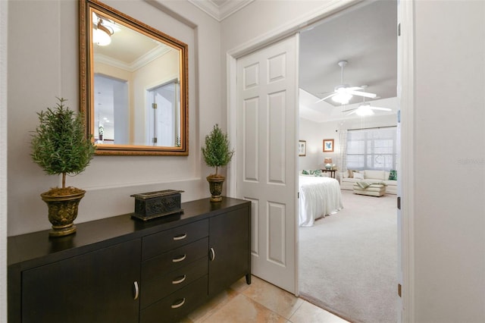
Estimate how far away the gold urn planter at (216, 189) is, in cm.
205.1
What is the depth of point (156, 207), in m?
1.51
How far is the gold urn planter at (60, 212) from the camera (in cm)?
113.3
